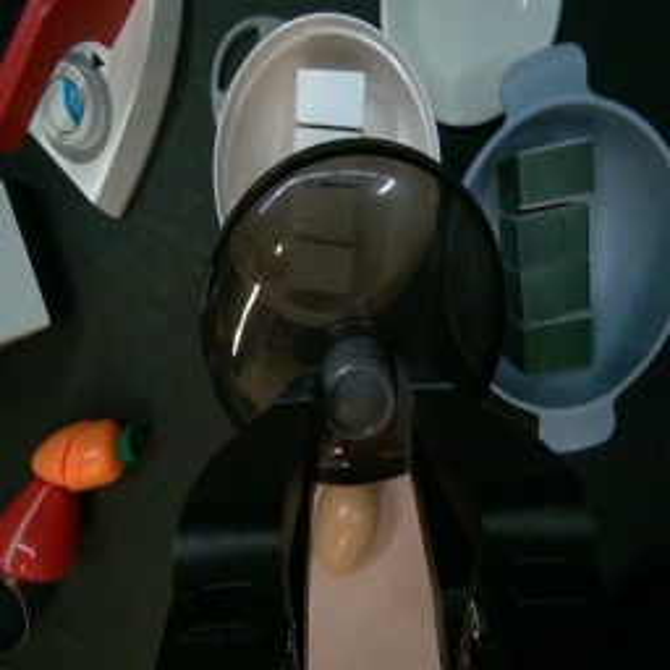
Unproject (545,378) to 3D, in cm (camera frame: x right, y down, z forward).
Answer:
(12.2, 2.0, 23.8)

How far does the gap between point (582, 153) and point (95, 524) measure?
15.29 inches

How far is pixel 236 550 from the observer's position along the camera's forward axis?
0.071m

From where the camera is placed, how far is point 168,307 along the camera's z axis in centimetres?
29.3

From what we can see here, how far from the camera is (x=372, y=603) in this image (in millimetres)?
309

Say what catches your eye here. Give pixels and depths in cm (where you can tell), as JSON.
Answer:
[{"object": "carrot", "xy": [79, 451], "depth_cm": 28.7}, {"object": "white plate", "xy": [482, 40], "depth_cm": 24.4}, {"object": "white pot", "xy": [310, 100], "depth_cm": 22.0}, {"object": "toy iron", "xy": [92, 92], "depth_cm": 24.0}, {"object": "dark see-through pot lid", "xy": [357, 276]}]

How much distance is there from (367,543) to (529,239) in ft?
0.559

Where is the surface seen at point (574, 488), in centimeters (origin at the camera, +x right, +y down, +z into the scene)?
(4.3, 2.1, 7.3)

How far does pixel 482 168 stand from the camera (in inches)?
8.48

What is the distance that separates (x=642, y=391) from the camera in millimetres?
264

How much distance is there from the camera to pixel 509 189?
0.224 metres

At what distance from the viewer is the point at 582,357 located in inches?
8.84

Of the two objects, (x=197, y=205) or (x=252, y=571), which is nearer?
(x=252, y=571)

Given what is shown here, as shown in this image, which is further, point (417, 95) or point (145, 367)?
point (145, 367)

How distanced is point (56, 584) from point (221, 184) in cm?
29.8

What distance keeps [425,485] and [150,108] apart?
24.4 centimetres

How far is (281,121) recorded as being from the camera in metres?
0.233

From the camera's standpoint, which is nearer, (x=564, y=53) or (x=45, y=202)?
(x=564, y=53)
